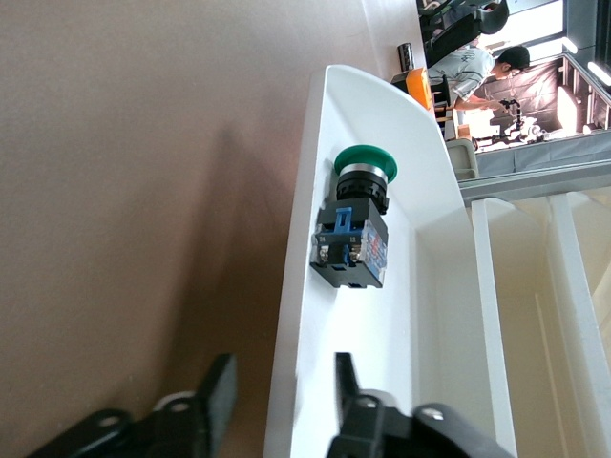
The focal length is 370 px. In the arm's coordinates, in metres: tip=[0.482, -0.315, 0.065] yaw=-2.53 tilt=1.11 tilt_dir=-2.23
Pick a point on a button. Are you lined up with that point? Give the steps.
Button: at (356, 229)
Where the gripper would land, going straight down: (168, 362)
Error right in the image ≈ 0.026 m
Error up in the image ≈ 0.066 m
Image right, in the arm's axes = (cos(yaw), sin(yaw)) = (cos(-2.53), sin(-2.53)) = (-0.819, -0.574)
Image up, in the arm's axes = (-sin(yaw), cos(yaw)) = (0.574, -0.819)
Move = error right × image right + error up × image up = 0.026 × (-0.819, -0.574) + 0.066 × (0.574, -0.819) = (0.017, -0.069) m
New position = tip + move = (0.482, -0.315) + (0.017, -0.069) = (0.499, -0.384) m
Length of the move = √(0.017² + (-0.069)²) = 0.071 m
Lined up (within 0.02 m)? 0.071 ≥ 0.02, so no
